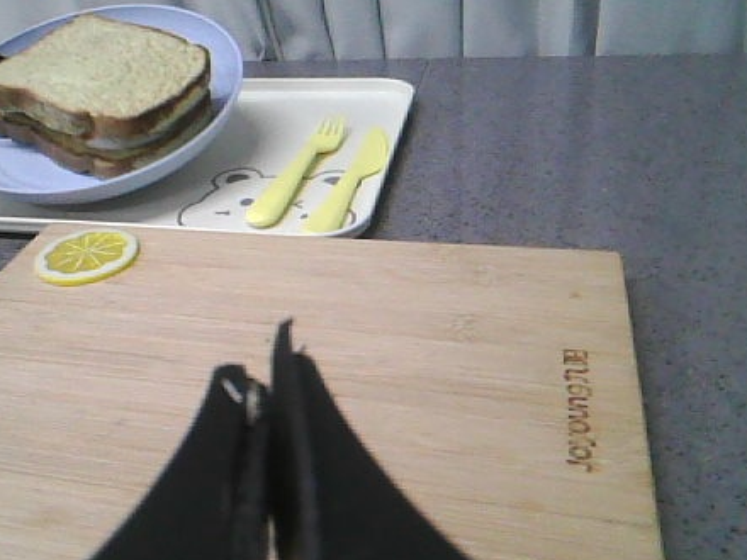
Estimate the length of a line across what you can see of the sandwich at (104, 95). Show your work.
True size ≈ 13.7 cm
Opposite edges: (25, 142), (192, 44)
Size in the image = √((192 − 25)² + (142 − 44)²) = 194 px
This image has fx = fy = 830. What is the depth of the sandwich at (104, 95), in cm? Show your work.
Distance = focal length × true size / size in the image = 830 × 13.7 / 194 = 58.6 cm
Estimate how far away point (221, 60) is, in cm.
61.0
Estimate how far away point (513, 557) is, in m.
0.27
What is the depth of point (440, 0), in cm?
75.0
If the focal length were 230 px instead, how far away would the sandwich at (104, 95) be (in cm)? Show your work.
Distance = focal length × true size / size in the image = 230 × 13.7 / 194 = 16.2 cm
